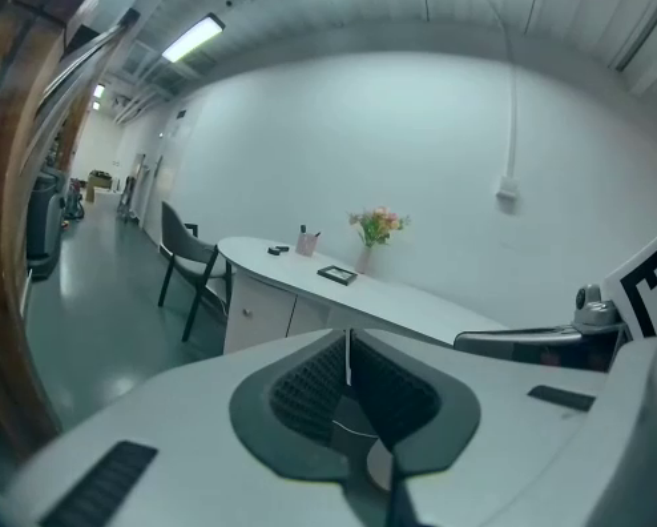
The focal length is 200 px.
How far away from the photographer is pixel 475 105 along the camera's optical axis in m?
0.736

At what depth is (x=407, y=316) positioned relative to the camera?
56.2cm

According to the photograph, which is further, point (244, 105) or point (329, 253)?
point (244, 105)

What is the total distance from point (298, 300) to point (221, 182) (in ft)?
4.940

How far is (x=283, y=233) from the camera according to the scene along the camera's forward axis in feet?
4.226

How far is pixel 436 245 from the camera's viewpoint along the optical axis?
2.955 ft

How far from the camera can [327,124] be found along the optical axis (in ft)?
3.719

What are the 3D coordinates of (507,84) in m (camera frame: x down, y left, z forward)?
(-1.023, -1.052, 0.621)

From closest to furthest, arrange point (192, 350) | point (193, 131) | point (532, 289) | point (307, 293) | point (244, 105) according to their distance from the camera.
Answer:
point (307, 293), point (532, 289), point (192, 350), point (244, 105), point (193, 131)

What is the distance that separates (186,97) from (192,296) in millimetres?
3000

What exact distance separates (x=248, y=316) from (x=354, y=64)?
1.723 m

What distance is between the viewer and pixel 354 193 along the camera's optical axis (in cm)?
107.1

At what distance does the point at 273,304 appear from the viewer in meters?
0.661

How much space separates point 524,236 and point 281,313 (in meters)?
1.134

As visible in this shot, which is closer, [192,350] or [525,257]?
[525,257]

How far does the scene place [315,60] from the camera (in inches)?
46.29

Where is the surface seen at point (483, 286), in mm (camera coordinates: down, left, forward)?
(136, -735, 814)

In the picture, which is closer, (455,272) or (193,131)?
(455,272)

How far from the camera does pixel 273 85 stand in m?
1.364

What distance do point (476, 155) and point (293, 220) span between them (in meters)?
1.132

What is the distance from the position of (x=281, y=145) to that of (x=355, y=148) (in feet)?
1.952

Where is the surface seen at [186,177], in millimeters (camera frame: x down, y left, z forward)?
(-900, 1617, 1901)

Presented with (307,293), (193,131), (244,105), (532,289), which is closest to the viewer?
(307,293)
